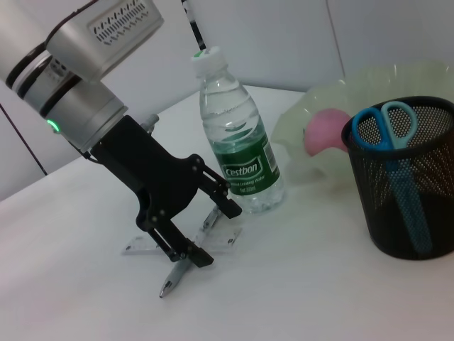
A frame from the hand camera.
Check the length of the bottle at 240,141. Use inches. 7.0 inches
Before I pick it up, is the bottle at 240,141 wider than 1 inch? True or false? True
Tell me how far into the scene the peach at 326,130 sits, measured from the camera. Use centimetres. 46.6 centimetres
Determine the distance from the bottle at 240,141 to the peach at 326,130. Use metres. 0.105 metres
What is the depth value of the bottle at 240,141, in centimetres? 42.3 centimetres
